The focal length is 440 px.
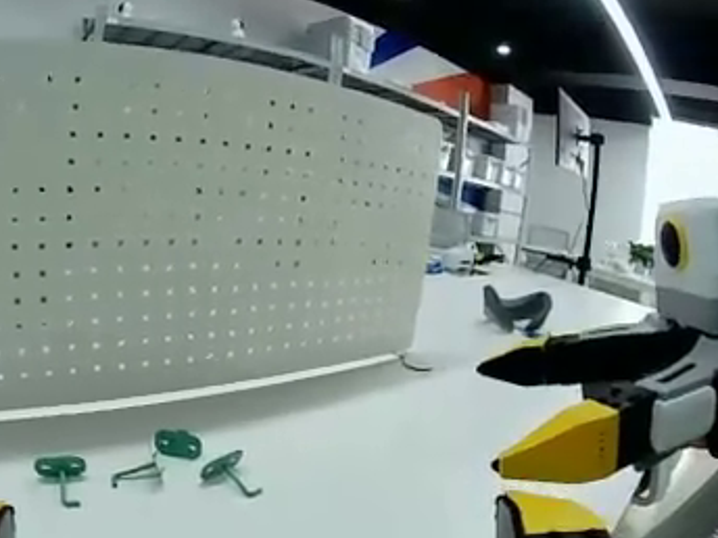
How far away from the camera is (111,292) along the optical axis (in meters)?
0.37

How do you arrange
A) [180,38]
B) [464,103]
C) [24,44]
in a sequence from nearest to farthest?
[24,44] < [180,38] < [464,103]

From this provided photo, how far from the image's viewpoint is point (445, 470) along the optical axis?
40.2cm

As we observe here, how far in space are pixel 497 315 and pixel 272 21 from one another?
9.759 feet

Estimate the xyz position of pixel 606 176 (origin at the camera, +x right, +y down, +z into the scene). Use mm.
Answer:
(3246, -1198, 4952)

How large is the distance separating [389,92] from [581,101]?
133.43 inches

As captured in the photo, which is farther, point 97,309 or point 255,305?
point 255,305

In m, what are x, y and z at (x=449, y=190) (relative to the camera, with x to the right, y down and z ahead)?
(0.874, -0.730, 4.071)

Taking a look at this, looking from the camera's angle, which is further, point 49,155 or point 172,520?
point 49,155

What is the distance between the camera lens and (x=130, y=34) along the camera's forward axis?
191.6 cm

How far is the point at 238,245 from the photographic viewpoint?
46.1 cm

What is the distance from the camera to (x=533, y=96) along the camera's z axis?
206.45 inches

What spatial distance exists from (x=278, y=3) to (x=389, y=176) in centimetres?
313.6

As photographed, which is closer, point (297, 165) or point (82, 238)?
point (82, 238)

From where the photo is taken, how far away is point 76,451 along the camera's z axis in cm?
30.8

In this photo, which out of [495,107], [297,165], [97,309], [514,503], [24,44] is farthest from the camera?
[495,107]

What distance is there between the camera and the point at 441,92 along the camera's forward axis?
439.0 cm

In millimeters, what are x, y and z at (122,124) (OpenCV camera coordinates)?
(-209, -139, 348)

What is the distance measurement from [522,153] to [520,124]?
339 mm

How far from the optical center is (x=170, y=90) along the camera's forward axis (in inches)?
14.63

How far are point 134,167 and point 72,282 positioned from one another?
0.409ft

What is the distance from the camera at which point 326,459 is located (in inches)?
15.48

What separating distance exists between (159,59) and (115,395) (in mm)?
349
